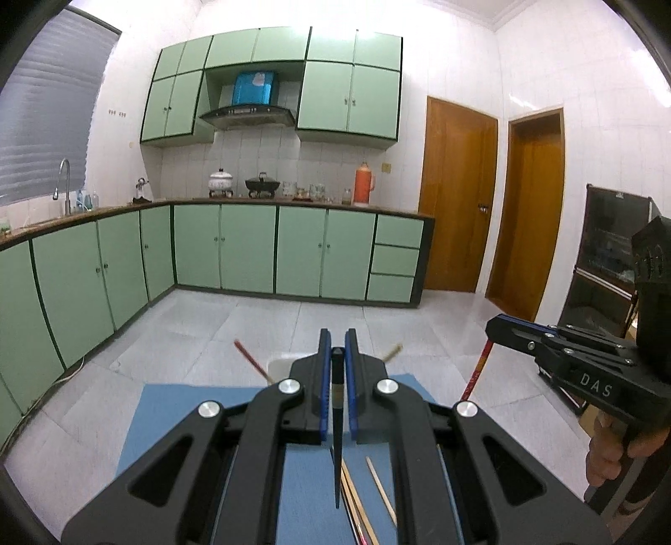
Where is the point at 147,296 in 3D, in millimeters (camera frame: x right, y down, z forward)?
(-1398, 154, 1531)

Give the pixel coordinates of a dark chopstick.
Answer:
[336, 440]

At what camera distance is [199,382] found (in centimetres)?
103.3

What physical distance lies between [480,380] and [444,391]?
0.921ft

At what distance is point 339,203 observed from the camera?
1880 millimetres

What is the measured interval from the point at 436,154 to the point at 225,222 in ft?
6.716

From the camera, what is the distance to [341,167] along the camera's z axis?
2.242m

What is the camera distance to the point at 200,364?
1.158 m

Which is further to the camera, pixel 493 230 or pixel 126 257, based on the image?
pixel 493 230

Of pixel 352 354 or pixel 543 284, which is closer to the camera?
pixel 352 354

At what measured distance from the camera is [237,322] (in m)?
1.636

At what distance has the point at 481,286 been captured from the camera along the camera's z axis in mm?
2641

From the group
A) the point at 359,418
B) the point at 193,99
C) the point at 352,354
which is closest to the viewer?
the point at 359,418

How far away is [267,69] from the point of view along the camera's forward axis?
1.651 m

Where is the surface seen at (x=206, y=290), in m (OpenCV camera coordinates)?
(-1.125, 0.130, 2.044)

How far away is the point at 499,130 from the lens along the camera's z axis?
210.4cm

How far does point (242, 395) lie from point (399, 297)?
5.857ft

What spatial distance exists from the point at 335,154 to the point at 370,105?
2.066 ft

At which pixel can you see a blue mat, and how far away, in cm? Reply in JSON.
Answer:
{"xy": [183, 401], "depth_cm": 37.1}
